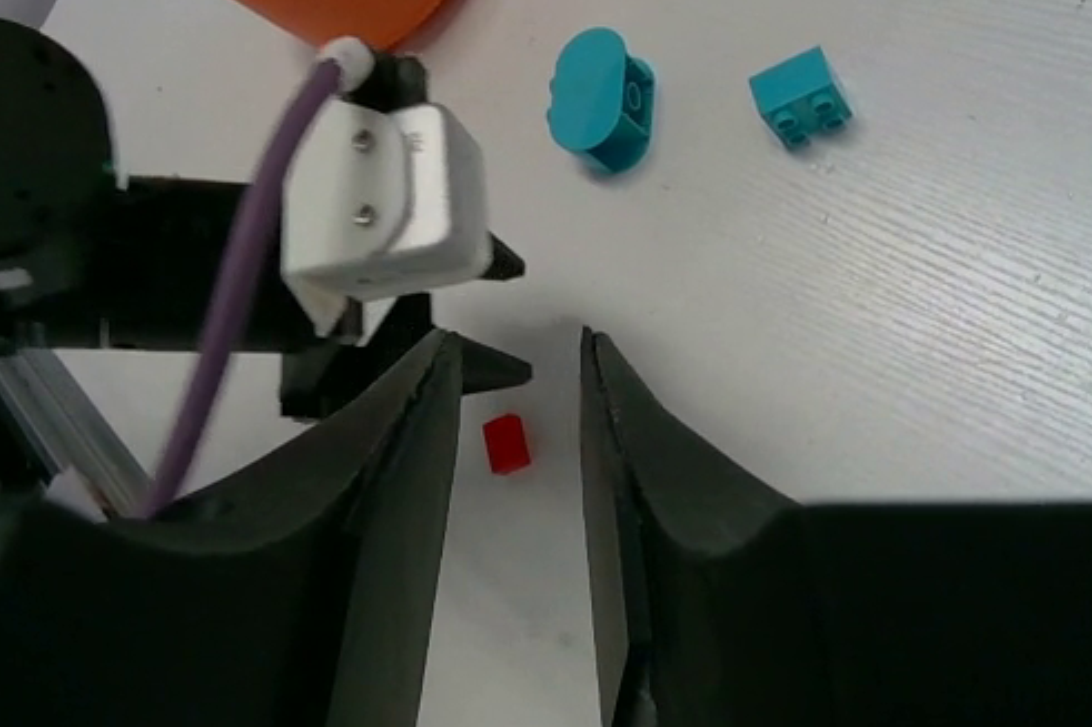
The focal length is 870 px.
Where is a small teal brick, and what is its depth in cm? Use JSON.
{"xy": [801, 96], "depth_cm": 34.8}
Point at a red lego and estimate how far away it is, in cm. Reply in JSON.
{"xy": [505, 443], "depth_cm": 40.4}
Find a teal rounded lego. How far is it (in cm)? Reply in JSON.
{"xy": [601, 101], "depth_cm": 40.1}
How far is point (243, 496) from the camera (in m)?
0.08
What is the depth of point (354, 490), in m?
0.08
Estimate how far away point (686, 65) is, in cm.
42.0
